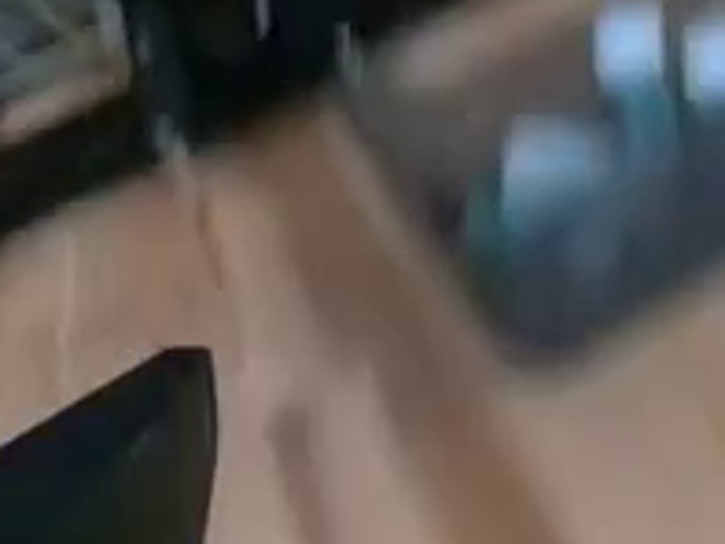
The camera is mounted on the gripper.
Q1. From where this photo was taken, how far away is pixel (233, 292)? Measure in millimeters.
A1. about 545 mm

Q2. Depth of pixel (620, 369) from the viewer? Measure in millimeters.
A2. about 423 mm

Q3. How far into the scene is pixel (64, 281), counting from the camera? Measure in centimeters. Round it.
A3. about 60 cm

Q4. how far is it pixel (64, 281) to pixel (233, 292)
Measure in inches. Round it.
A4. about 4 in

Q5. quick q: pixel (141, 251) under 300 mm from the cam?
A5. no

